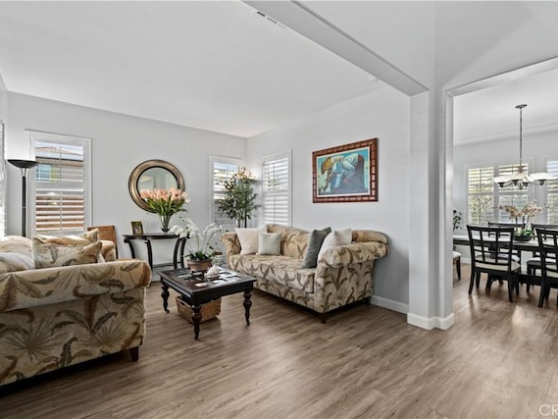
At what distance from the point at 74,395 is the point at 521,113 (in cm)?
635

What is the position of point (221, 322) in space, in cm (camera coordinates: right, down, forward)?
(-61, 119, 313)

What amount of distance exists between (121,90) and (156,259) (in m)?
2.65

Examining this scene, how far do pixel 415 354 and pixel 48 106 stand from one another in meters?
5.28

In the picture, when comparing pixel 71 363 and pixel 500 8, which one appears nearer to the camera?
pixel 71 363

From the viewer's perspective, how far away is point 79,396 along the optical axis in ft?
6.25

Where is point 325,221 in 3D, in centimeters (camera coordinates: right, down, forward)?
(69, 17, 442)

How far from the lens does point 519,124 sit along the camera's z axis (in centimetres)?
520

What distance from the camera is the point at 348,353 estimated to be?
8.05ft

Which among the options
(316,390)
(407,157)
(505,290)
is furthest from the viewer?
(505,290)

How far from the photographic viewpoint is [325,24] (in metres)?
1.93

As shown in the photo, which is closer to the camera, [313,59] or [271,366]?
[271,366]

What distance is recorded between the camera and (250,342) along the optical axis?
8.72 feet

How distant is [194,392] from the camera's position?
1.94 meters

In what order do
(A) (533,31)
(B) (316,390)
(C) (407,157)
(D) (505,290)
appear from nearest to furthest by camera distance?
1. (B) (316,390)
2. (A) (533,31)
3. (C) (407,157)
4. (D) (505,290)

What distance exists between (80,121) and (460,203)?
7.48m

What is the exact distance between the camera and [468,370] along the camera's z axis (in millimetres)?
2195

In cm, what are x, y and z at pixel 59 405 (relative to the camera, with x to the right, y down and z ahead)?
(-134, 120, 182)

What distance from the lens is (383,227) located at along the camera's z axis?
12.0 ft

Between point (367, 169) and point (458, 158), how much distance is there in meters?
4.19

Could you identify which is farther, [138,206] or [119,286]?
[138,206]

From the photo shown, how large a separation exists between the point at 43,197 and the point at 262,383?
13.1ft

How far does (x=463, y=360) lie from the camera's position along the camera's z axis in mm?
2338
